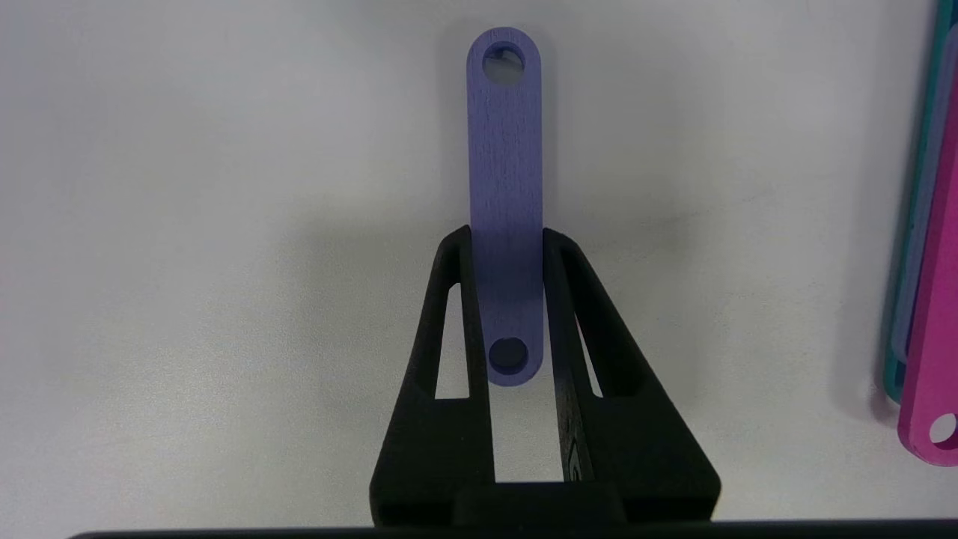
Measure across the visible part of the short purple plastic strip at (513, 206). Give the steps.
Actual size ≈ 1.6 cm
Edge pixels: (470, 207), (541, 206)
Size in pixels = √((541 - 470)² + (207 - 206)²) = 71 px
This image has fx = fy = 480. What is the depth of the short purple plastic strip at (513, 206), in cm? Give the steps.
Depth = focal length · actual size / size in pixels = 480 · 1.6 / 71 = 10.8 cm
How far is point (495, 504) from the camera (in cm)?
5.9
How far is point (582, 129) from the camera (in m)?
0.12
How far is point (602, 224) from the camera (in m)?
0.12
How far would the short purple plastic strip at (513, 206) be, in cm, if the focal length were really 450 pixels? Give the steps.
Depth = focal length · actual size / size in pixels = 450 · 1.6 / 71 = 10.1 cm
